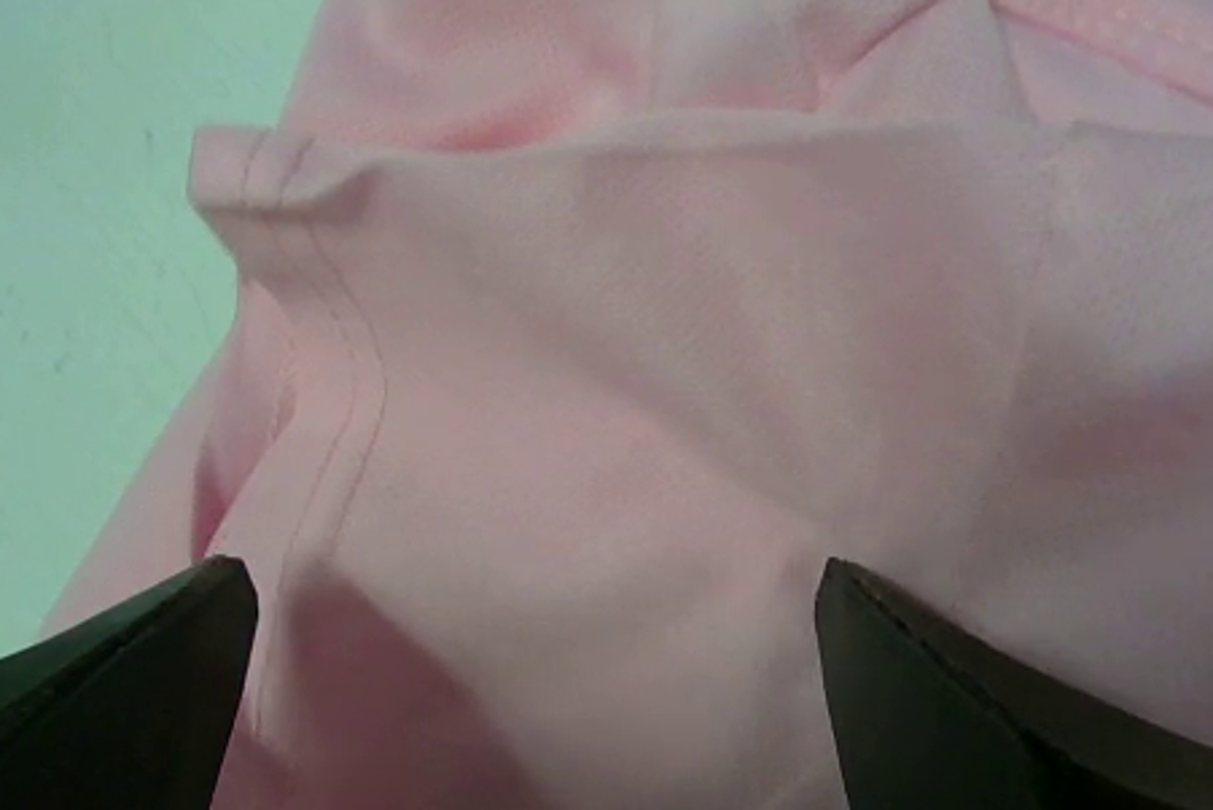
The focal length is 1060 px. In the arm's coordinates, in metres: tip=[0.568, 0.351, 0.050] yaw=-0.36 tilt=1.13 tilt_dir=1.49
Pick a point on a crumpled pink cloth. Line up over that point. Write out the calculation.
Crumpled pink cloth: at (740, 343)
Going straight down, the gripper lands at: (572, 586)
Gap right in the image ≈ 0.028 m
Gap up in the image ≈ 0.033 m
Image right, in the arm's axes = (cos(yaw), sin(yaw)) = (cos(-0.36), sin(-0.36)) = (0.936, -0.352)
Image up, in the arm's axes = (-sin(yaw), cos(yaw)) = (0.352, 0.936)
Move = gap right * image right + gap up * image up = 0.028 * (0.936, -0.352) + 0.033 * (0.352, 0.936) = (0.038, 0.021) m
New position = tip + move = (0.568, 0.351) + (0.038, 0.021) = (0.606, 0.372) m
Distance to move = sqrt(0.038^2 + 0.021^2) = 0.043 m
Lined up before the move (within 0.02 m)? 0.043 >= 0.02, so no
